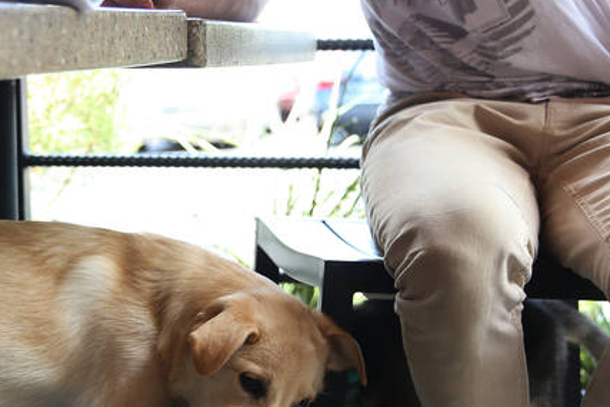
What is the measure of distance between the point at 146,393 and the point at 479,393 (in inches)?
17.7

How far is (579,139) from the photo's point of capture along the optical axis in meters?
1.91

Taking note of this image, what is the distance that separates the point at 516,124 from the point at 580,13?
8.4 inches

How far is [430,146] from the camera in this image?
6.00ft

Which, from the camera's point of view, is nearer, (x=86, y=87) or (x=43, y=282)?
(x=43, y=282)

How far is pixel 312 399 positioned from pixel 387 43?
68 cm

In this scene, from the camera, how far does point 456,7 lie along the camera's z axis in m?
1.98

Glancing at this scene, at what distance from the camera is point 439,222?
64.2 inches

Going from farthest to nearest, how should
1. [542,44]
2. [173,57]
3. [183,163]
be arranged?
[183,163]
[542,44]
[173,57]

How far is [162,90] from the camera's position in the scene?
218 inches

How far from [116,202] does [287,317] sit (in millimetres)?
3527

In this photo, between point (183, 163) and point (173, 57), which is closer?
point (173, 57)

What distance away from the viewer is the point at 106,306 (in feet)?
5.42

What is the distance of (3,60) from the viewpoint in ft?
2.94

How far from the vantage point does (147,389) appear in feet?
5.42

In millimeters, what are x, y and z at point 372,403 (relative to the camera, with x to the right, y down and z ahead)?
(103, 311, 1909)

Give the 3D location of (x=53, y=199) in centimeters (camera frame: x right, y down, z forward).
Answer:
(-98, -2, 474)

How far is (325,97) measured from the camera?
479 cm

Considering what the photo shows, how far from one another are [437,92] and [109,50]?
0.98 m

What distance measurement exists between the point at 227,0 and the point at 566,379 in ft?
2.75

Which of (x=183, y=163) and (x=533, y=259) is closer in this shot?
(x=533, y=259)

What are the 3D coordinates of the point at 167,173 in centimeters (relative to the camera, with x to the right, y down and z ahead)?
(-64, -14, 570)

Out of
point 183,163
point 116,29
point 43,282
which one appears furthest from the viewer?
point 183,163
